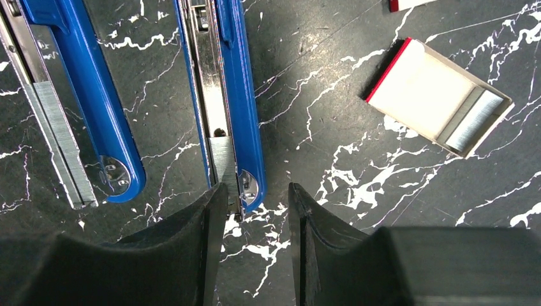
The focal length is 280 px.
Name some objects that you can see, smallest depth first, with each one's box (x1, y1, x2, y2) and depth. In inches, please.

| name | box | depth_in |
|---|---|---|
| blue stapler | [174, 0, 266, 220] | 4.9 |
| blue stapler | [0, 0, 145, 208] | 6.8 |

